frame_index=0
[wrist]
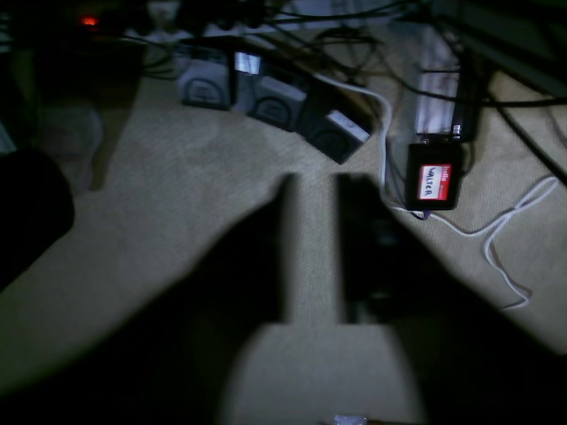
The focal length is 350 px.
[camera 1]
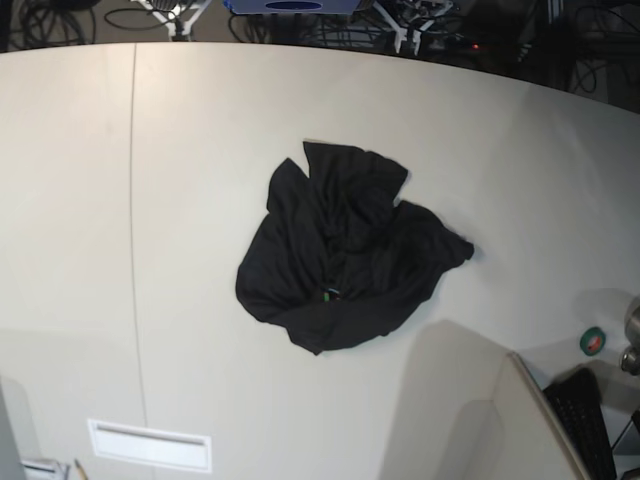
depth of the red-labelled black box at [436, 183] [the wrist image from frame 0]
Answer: about 60.3 centimetres
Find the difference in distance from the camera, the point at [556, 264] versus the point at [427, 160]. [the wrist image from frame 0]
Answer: about 14.2 centimetres
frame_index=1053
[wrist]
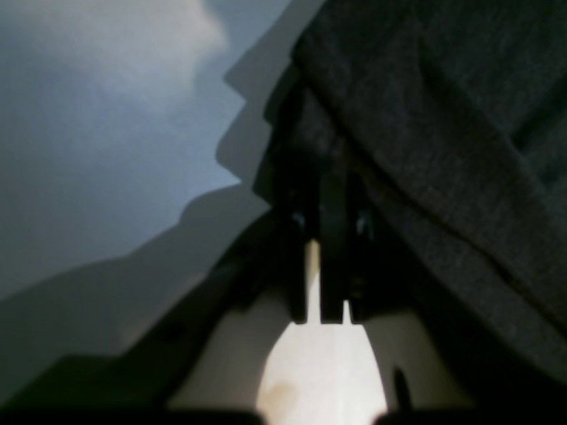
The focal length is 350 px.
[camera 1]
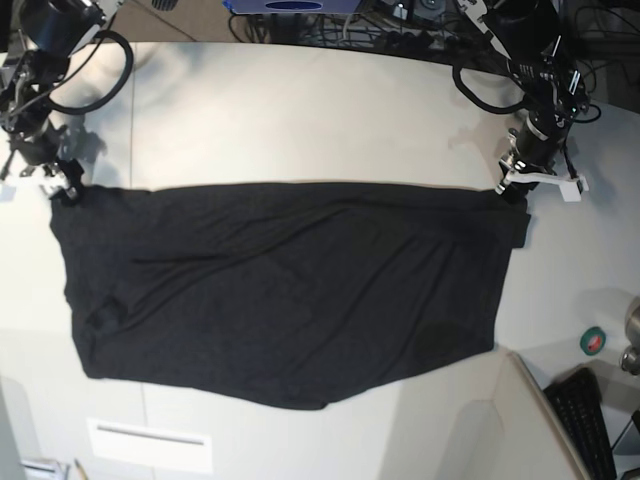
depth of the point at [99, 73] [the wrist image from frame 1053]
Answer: about 9.7 centimetres
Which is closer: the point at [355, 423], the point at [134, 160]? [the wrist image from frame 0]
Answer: the point at [134, 160]
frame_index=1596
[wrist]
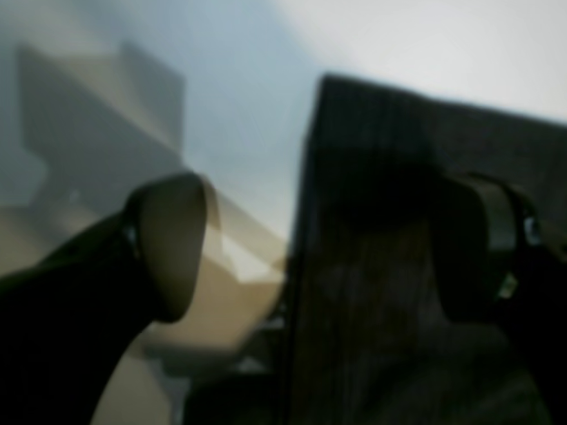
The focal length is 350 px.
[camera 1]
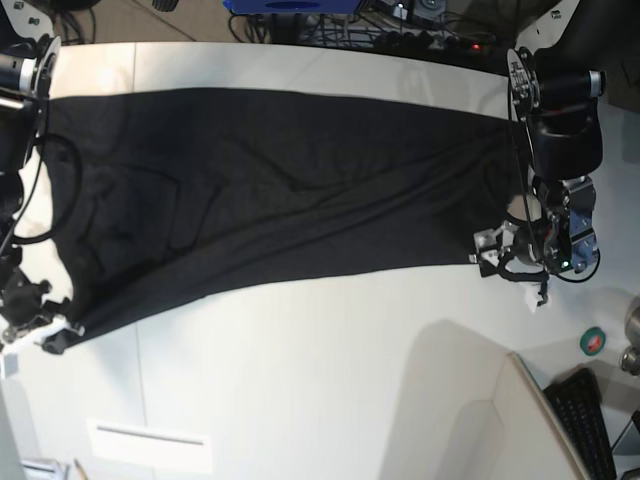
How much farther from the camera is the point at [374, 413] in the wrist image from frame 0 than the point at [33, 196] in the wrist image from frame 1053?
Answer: 87.9 centimetres
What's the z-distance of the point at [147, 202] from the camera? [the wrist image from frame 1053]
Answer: about 10.0 centimetres
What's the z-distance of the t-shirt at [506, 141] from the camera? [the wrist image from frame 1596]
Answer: about 11.3 centimetres
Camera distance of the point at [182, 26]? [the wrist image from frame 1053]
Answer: about 10.5 centimetres
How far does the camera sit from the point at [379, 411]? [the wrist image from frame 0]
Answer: about 96.4 centimetres
